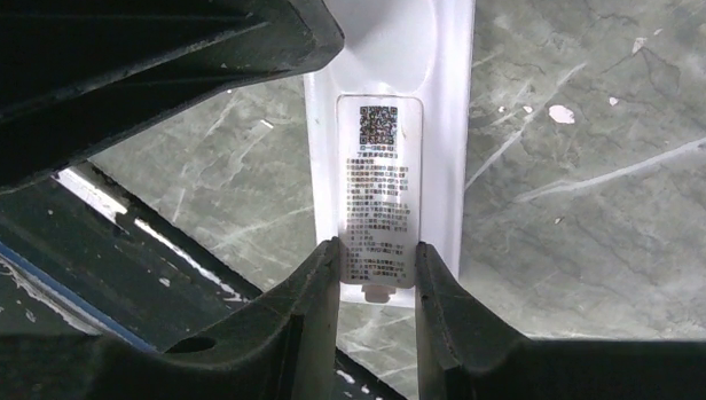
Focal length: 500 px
How much more remote from the camera is the point at (456,267) than the point at (63,91)?
A. 99 mm B. 164 mm
-> A
How far are the point at (140,87) and the point at (100,293) from each other?
A. 306 mm B. 93 mm C. 554 mm D. 169 mm
-> D
Please report the distance between the lens and the point at (366,399).
A. 811 mm B. 431 mm C. 121 mm D. 229 mm
-> D
